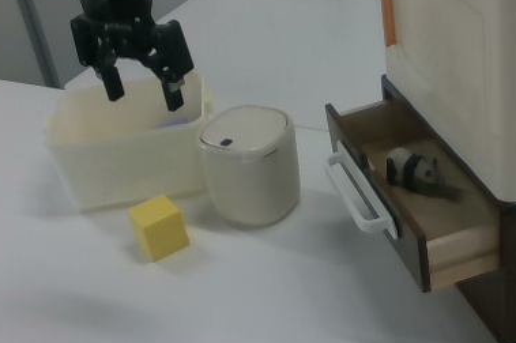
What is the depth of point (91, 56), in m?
0.97
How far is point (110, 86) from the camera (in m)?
0.97
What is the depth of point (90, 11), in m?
0.88
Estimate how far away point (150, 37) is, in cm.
89.6
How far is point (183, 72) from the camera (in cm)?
90.2
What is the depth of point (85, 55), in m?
0.96
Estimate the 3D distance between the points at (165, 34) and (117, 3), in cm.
5.8
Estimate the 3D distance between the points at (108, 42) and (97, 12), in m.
0.05
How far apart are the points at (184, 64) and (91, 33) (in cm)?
12.5
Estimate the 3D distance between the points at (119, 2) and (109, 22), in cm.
2.5
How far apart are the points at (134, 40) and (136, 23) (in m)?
0.02
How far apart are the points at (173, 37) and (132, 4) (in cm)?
5.4
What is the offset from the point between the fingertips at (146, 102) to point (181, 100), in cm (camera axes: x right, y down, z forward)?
4.6, 0.0, -3.3
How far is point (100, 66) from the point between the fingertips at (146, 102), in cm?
6.7
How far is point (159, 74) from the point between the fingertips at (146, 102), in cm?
6.8
